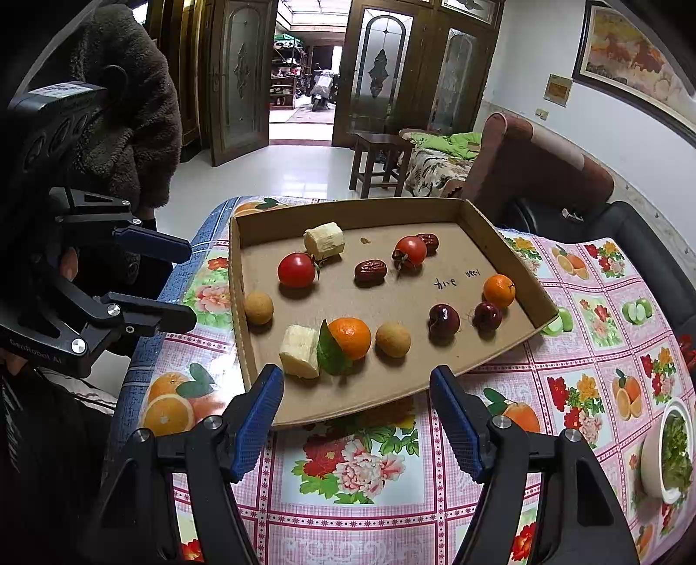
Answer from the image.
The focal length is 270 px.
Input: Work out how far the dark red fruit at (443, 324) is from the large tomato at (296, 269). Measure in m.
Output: I get 0.132 m.
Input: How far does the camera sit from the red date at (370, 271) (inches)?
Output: Estimated at 9.6 in.
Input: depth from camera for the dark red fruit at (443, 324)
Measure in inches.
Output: The camera is 8.5 in from the dark red fruit at (443, 324).
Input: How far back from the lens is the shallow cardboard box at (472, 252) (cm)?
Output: About 31.4 cm.
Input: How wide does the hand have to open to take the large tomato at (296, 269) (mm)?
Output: Roughly 33 mm.
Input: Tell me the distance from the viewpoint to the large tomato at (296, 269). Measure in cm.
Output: About 22.1 cm from the camera.
